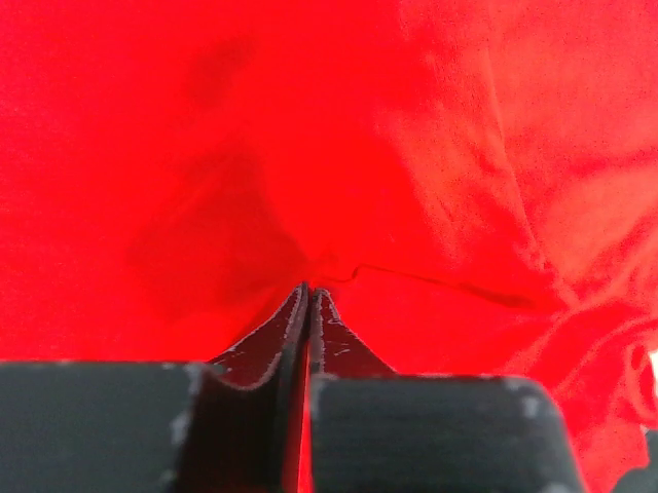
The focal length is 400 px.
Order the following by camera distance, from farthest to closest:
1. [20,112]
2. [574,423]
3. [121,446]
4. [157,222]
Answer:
[574,423] → [157,222] → [20,112] → [121,446]

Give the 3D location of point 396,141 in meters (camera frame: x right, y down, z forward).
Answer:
(0.026, -0.041, 0.152)

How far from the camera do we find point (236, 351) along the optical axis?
0.283ft

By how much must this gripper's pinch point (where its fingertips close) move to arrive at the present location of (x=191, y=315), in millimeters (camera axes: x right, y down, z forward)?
(-46, 8, 5)

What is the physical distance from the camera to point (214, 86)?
0.416 feet

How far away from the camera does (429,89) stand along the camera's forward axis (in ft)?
0.492

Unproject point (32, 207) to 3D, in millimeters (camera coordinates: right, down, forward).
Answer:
(-92, -13, 124)

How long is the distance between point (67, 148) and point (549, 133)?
0.621 feet

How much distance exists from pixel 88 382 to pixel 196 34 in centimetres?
11.6

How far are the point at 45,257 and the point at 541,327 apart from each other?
0.227m

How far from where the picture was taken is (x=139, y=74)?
11.9cm

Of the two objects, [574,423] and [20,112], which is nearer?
[20,112]

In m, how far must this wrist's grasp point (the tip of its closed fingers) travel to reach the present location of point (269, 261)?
0.022

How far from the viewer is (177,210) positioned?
13.9 cm

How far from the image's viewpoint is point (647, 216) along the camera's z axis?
22.2cm

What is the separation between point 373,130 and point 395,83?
1.8 cm

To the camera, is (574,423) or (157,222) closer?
(157,222)

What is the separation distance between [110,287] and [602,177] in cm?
22.8

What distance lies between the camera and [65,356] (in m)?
0.145

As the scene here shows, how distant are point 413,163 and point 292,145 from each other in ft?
0.160

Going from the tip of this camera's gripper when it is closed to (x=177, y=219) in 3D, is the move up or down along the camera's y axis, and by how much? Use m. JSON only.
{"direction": "up", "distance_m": 0.028}

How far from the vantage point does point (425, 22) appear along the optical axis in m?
0.140

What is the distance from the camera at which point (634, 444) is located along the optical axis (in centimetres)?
29.7

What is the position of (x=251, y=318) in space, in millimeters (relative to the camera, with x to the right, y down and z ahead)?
(-31, 28, 162)

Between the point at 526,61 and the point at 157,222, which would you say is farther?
the point at 526,61

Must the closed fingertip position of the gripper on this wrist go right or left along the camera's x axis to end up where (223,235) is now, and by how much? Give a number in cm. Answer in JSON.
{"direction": "left", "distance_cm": 3.2}

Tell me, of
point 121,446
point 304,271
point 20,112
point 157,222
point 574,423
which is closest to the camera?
point 121,446
